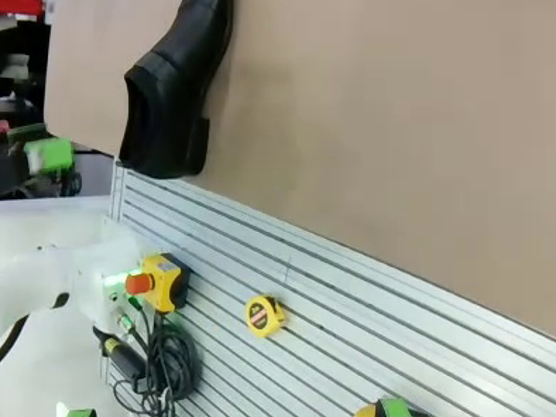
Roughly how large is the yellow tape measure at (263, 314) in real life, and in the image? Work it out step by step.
Real size ≈ 5.8 cm
Endpoints: (254, 297), (272, 332)
Size in the image = √((272 - 254)² + (332 - 297)²) = 39 px
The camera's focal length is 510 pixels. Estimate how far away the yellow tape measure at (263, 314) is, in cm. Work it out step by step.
Depth = focal length · real size / size in the image = 510 · 5.8 / 39 = 75.8 cm
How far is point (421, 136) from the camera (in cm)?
39.1
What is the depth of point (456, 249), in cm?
38.1
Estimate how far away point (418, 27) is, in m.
0.37
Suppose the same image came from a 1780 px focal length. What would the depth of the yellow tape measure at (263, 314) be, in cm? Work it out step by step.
Depth = focal length · real size / size in the image = 1780 · 5.8 / 39 = 264.7 cm
